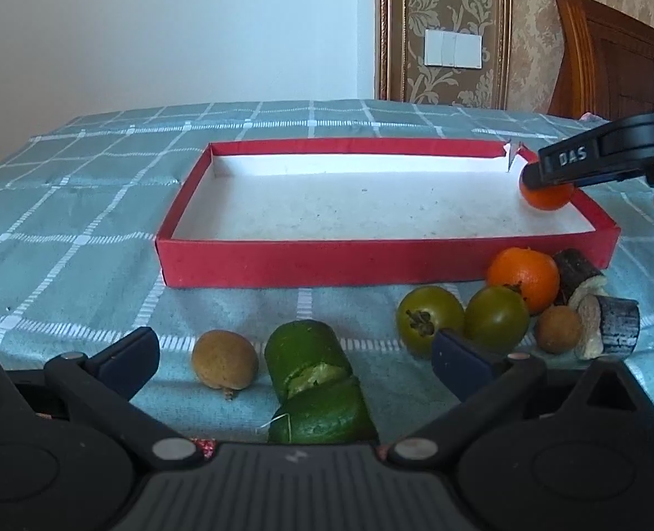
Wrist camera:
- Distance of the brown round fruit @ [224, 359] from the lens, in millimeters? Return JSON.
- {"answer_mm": 166}
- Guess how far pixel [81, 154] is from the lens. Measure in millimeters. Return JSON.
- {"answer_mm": 453}
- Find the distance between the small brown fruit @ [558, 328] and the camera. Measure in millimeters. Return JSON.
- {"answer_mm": 186}
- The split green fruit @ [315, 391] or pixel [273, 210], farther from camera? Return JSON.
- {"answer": "pixel [273, 210]"}
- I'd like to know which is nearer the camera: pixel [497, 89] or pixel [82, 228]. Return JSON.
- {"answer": "pixel [82, 228]"}
